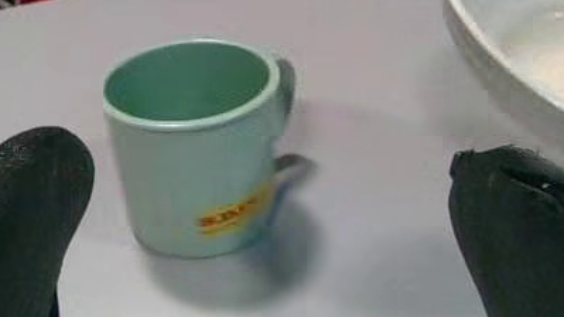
The longest measurement of the mug at pixel x=183, y=184 is around 4.1 inches.
The estimated width of the mug at pixel x=183, y=184 is 2.7 inches.
The depth of the mug at pixel x=183, y=184 is 9.5 inches.
